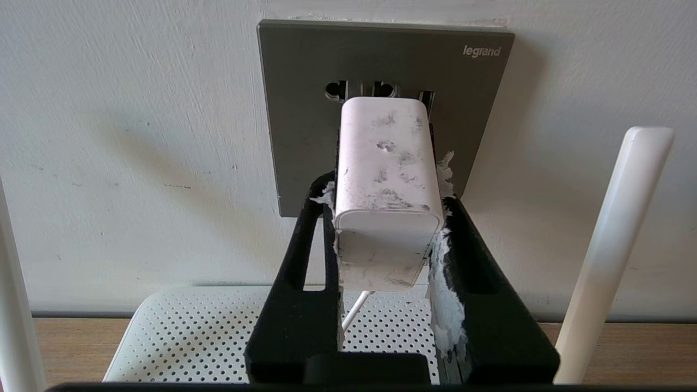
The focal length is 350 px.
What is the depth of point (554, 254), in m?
0.204
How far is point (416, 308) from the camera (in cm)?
21.5
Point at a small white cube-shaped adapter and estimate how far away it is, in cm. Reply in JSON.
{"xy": [388, 222], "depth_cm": 9.9}
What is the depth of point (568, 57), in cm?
13.2
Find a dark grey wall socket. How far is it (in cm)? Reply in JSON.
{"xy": [332, 61], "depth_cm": 12.5}
